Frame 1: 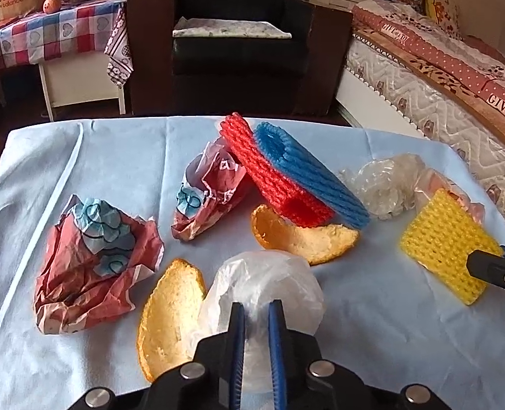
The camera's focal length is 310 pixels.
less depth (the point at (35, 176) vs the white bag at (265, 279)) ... The white bag at (265, 279).
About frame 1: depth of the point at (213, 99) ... 125.8 cm.
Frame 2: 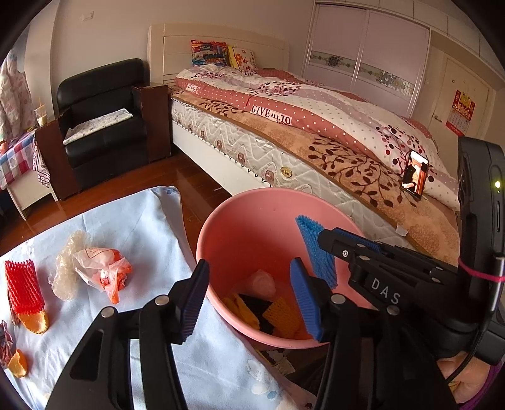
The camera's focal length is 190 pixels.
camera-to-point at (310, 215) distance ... 30.9 cm.
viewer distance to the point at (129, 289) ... 18.4 cm.
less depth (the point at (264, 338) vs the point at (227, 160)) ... The point at (264, 338).
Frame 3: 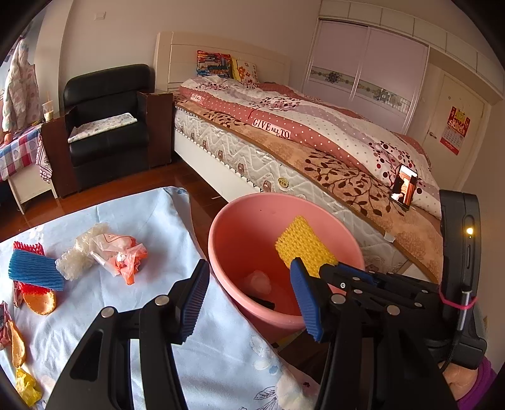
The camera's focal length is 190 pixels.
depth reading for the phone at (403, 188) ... 46.5 cm.
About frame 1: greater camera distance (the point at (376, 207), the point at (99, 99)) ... The point at (99, 99).
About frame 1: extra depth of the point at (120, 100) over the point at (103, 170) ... 99.1 cm.
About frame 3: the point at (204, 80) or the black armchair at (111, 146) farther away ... The point at (204, 80).
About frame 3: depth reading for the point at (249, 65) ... 166.6 cm.
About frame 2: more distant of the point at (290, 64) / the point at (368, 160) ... The point at (290, 64).
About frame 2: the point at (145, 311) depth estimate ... 6.6 cm.
